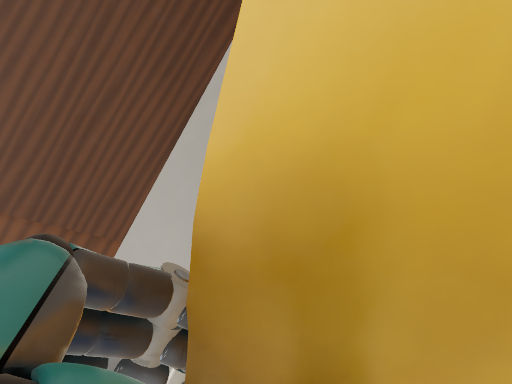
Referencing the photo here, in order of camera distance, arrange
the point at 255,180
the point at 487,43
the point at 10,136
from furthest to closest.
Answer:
the point at 10,136 → the point at 255,180 → the point at 487,43

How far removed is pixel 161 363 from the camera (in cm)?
11.3

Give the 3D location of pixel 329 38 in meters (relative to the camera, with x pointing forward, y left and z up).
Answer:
(0.073, -0.011, 0.023)

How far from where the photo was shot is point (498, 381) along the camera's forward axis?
0.073 metres

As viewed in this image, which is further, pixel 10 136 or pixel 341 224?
pixel 10 136

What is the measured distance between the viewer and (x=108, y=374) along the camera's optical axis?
0.195ft

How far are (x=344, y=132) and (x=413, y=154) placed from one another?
11 mm

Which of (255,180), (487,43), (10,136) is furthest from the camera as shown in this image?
(10,136)

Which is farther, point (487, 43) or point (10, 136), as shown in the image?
point (10, 136)

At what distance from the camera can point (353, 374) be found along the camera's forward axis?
0.282 ft

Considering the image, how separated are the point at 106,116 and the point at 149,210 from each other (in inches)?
25.84

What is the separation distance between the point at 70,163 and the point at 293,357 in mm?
975

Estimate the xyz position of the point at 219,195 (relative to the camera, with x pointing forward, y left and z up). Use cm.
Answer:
(8.7, 0.6, -0.1)

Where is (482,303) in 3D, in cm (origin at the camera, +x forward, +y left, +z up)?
(7.1, -3.3, -1.6)

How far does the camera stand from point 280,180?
0.082 meters

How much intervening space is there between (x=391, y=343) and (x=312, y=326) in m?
0.013

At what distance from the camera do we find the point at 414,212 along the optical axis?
0.239 ft

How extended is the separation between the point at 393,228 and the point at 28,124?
95.1 centimetres

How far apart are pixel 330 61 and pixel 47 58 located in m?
0.909

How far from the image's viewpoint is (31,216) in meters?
0.994

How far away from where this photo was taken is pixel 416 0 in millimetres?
67

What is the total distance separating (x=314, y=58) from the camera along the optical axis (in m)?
0.075

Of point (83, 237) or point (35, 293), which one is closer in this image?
point (35, 293)
